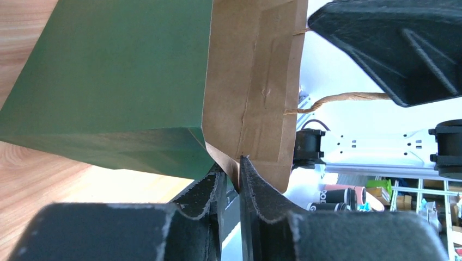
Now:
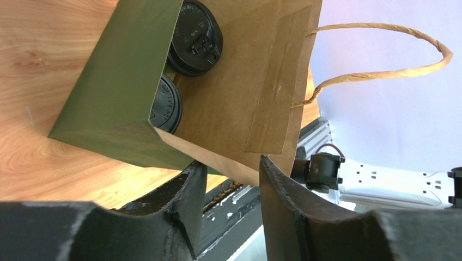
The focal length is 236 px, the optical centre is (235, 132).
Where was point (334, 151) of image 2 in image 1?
[318, 125]
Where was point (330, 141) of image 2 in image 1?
[313, 115]
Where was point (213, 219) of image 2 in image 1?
hidden
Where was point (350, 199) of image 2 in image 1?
[334, 170]
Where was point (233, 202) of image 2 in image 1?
hidden
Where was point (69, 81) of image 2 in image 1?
[15, 77]
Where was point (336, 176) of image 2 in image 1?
[319, 150]
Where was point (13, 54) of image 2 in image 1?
out of view
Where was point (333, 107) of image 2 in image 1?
[314, 81]
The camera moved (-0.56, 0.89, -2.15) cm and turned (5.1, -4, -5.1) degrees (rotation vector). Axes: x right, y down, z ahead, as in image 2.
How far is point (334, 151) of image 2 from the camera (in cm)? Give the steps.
Match in image 1: (318, 125)
Lens distortion: small
Without the rotation = (318, 125) rotated by (-5.1, 4, 5.1) degrees = (337, 154)
Disparity in x = 337 - 334 = 3 px, too small to triangulate
Estimated depth ≈ 87.1 cm
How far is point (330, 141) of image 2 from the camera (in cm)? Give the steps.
Match in image 1: (313, 115)
Lens distortion: small
Without the rotation = (313, 115) rotated by (-5.1, 4, 5.1) degrees = (332, 144)
Disparity in y = 144 - 141 = 3 px, too small to triangulate
Estimated depth ≈ 85.4 cm
